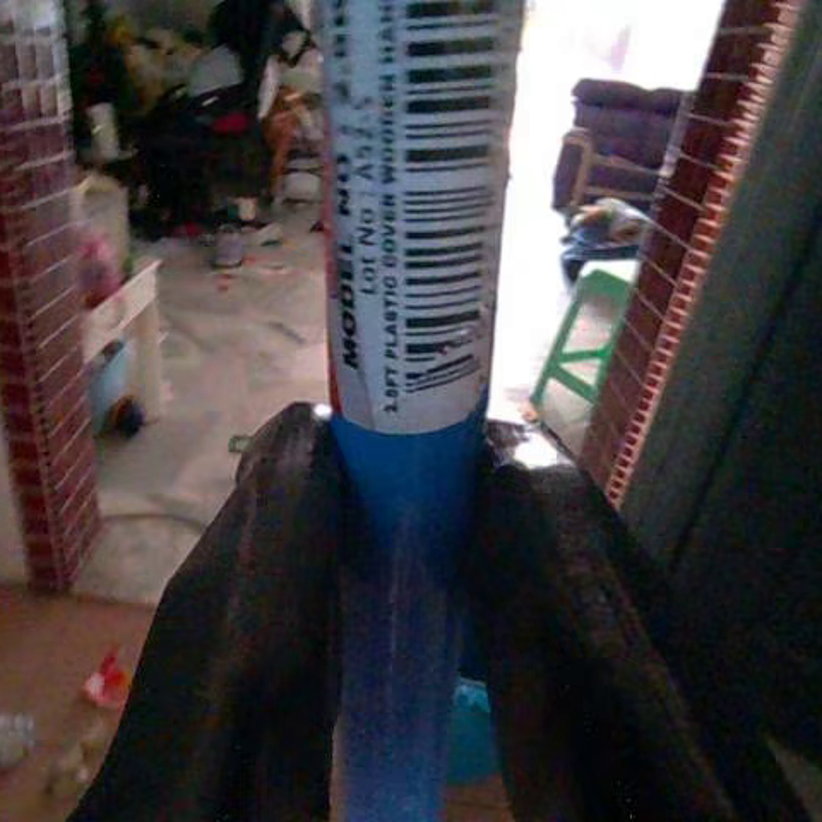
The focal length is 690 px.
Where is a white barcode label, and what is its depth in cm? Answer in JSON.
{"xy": [418, 72], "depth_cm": 5.9}
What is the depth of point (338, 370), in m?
0.075
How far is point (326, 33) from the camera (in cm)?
6.0
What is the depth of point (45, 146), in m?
0.910
